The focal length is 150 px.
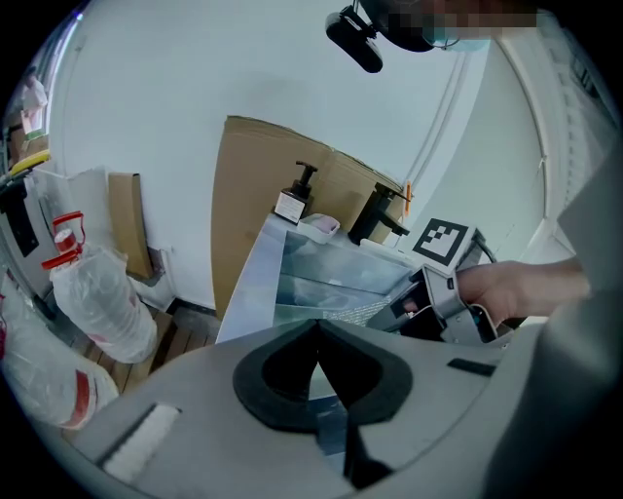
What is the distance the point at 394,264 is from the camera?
1.325ft

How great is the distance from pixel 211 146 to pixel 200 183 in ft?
0.404

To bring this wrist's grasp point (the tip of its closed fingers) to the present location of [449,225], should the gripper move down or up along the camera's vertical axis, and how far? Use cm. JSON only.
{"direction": "up", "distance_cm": 7.9}

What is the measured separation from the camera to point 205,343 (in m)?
0.639

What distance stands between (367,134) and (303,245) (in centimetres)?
36.9

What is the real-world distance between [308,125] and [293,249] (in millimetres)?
334

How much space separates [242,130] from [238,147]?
5.0 cm

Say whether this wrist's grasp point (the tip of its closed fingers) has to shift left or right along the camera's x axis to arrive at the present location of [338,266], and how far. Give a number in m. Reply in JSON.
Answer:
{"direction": "right", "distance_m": 0.061}

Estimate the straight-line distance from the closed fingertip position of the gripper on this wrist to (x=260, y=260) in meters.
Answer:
0.135

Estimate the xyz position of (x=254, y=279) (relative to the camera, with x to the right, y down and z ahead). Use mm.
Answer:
(-74, 40, 179)

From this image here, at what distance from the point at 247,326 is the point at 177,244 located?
0.633m

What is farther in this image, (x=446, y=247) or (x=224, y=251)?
(x=224, y=251)

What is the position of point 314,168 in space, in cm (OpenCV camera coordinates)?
(0.5, -17.8, 30.4)

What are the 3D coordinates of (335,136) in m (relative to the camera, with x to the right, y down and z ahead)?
(0.063, -0.308, 0.349)

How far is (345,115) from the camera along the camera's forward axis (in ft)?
1.043

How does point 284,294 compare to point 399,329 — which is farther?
point 284,294

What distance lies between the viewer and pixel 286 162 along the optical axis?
36.4 centimetres

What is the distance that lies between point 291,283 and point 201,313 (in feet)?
2.674

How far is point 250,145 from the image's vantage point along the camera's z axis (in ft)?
1.097

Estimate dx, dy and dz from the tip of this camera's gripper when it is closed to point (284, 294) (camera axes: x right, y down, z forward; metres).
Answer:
(-0.074, 0.058, 0.226)

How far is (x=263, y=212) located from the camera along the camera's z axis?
436mm

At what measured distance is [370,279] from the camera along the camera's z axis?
1.402 ft

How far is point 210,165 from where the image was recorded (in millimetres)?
354

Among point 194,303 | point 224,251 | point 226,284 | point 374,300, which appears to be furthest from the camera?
point 194,303

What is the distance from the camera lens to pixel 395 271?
0.420 meters

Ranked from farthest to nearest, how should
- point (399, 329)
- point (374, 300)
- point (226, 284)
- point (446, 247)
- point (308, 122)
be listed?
point (226, 284)
point (374, 300)
point (308, 122)
point (399, 329)
point (446, 247)

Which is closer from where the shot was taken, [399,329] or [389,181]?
[399,329]
